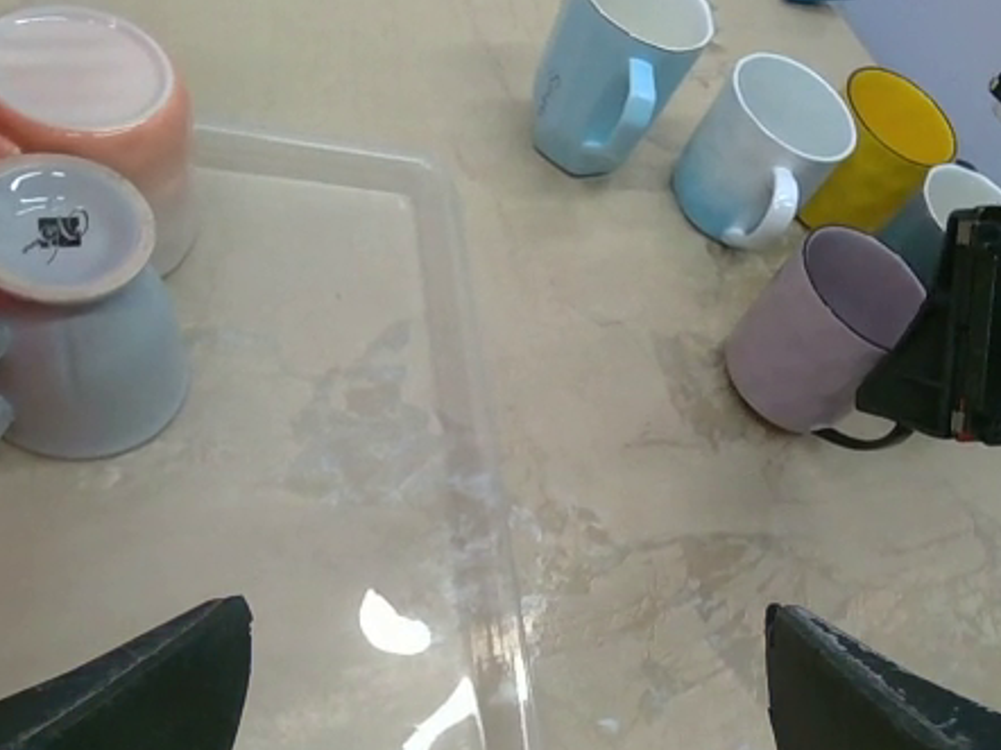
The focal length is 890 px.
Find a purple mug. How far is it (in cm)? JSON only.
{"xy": [868, 284], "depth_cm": 50.4}
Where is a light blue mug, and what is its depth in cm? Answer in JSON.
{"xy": [612, 80], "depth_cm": 48.5}
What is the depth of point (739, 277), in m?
0.58
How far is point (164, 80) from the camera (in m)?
0.36
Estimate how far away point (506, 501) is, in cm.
43.9
